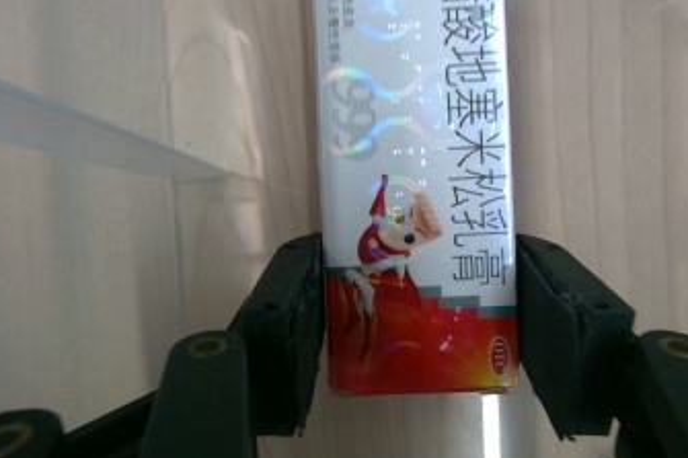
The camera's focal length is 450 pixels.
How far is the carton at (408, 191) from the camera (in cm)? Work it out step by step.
Actual span: about 3.6 cm
Endpoints: (323, 195), (510, 187)
Apparent span = sqrt((510 - 323)^2 + (195 - 187)^2) = 187 px
Depth = focal length * actual span / apparent span = 450 * 3.6 / 187 = 8.7 cm
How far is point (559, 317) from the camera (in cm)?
7.1
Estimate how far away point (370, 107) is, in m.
0.091
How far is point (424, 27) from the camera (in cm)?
9.0
